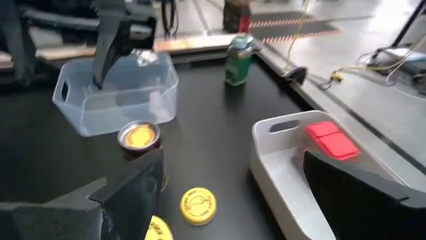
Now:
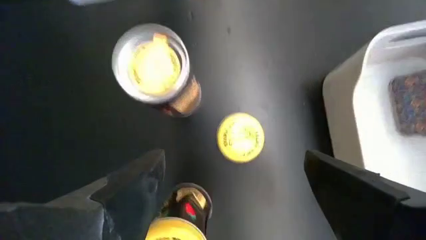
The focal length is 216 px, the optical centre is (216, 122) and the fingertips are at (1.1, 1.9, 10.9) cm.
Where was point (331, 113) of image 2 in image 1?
[260, 182]
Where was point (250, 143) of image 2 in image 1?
[205, 205]
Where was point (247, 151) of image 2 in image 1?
[203, 211]
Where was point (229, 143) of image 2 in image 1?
[189, 207]
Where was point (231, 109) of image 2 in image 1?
[190, 184]
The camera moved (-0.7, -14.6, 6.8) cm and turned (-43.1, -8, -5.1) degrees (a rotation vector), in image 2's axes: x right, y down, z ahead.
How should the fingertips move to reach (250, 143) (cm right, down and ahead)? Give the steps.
Same point in image 1: (205, 205)
Lens distortion: small
Without the rotation = (205, 205) rotated by (43.1, 8, 5.1) degrees = (237, 34)
Parallax in y = 34 - 143 = -109 px
Pixels from centre = 34 - 122 = -88 px
Depth = (focal length * move down - pixels from centre * move ahead) / parallax = (216 * (-14.6) - (-88) * 6.8) / (-109) = (-3153.6 - (-598.4)) / (-109) = -2555.2 / (-109) = 23.4 cm
Right of the camera = (x - centre x) * depth / focal length = (250 - 216) * 23.4 / 216 = 3.7 cm
Down from the camera = (y - centre y) * depth / focal length = (143 - 122) * 23.4 / 216 = 2.3 cm
From the fingertips = (right, down, depth) - fingertips = (3.7, 2.3, 23.4) - (1.1, 1.9, 10.9) = (2.6, 0.4, 12.5) cm
Is that point where the fingertips would close? no
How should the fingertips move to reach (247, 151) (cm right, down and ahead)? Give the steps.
Same point in image 1: (203, 211)
Lens distortion: small
Without the rotation = (203, 211) rotated by (43.1, 8, 5.1) degrees = (234, 40)
Parallax in y = 40 - 151 = -111 px
Pixels from centre = 40 - 122 = -82 px
Depth = (focal length * move down - pixels from centre * move ahead) / parallax = (216 * (-14.6) - (-82) * 6.8) / (-111) = (-3153.6 - (-557.6)) / (-111) = -2596 / (-111) = 23.4 cm
Right of the camera = (x - centre x) * depth / focal length = (247 - 216) * 23.4 / 216 = 3.4 cm
Down from the camera = (y - centre y) * depth / focal length = (151 - 122) * 23.4 / 216 = 3.1 cm
From the fingertips = (right, down, depth) - fingertips = (3.4, 3.1, 23.4) - (1.1, 1.9, 10.9) = (2.3, 1.2, 12.5) cm
Is that point where the fingertips would close? no
